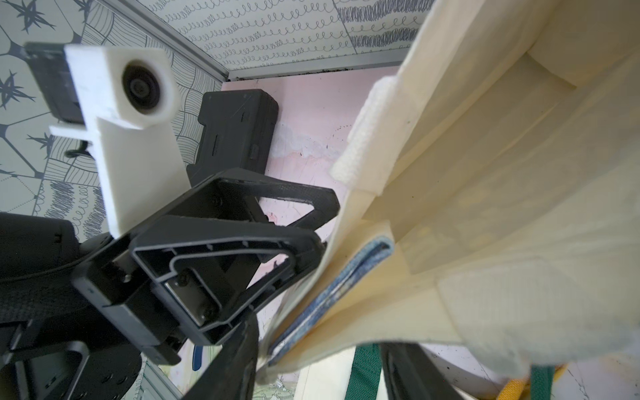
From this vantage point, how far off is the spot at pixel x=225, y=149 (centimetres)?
It's about 44.7 centimetres away.
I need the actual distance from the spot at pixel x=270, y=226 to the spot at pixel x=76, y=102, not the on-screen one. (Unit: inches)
Just about 3.9 inches.
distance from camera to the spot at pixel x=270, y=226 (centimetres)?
The spot at pixel x=270, y=226 sits about 9.8 centimetres away.
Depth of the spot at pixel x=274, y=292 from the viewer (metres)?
Estimated at 0.109 metres.
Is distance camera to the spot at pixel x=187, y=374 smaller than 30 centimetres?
no
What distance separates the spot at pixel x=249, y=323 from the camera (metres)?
Estimated at 0.086 metres.
